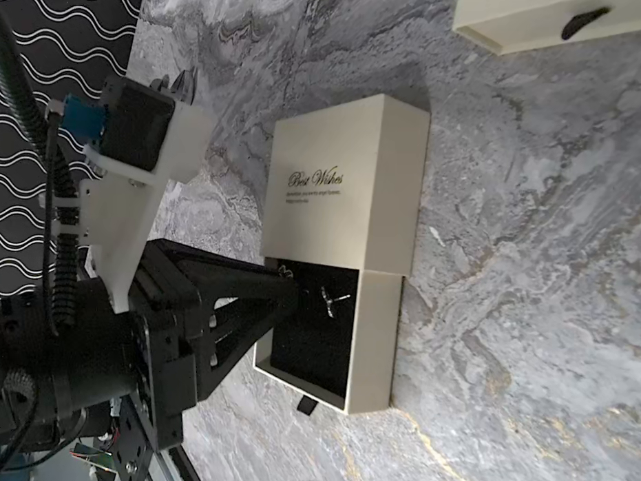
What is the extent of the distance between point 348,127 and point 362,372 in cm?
11.5

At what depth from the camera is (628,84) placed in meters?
0.21

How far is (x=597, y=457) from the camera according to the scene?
200 mm

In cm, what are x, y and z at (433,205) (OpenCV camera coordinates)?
(5.1, -1.6, 25.8)

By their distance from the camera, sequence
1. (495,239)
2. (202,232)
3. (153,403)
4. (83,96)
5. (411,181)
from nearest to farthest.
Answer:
(153,403)
(495,239)
(411,181)
(202,232)
(83,96)

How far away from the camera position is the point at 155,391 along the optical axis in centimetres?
18.3

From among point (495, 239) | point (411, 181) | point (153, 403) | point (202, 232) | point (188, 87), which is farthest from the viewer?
point (188, 87)

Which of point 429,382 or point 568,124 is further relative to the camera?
point 429,382

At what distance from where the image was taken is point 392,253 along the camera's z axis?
0.25m

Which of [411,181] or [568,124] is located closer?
[568,124]

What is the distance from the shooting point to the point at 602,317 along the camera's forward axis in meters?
0.20

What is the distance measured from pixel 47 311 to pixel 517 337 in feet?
0.65

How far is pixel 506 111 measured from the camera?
23.9 cm

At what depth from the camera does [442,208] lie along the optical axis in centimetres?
25.4

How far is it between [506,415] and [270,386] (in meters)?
0.15

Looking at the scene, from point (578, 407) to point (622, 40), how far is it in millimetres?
128

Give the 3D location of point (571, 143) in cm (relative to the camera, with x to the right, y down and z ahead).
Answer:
(9.2, -3.5, 22.0)

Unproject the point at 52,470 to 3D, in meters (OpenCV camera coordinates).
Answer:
(-0.422, 0.348, 0.647)

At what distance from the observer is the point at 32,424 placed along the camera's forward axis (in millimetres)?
167

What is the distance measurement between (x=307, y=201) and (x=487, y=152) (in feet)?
0.28

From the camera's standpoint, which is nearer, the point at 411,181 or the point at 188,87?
the point at 411,181

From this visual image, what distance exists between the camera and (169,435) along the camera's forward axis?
19.4 cm

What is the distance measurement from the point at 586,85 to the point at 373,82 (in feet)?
0.35
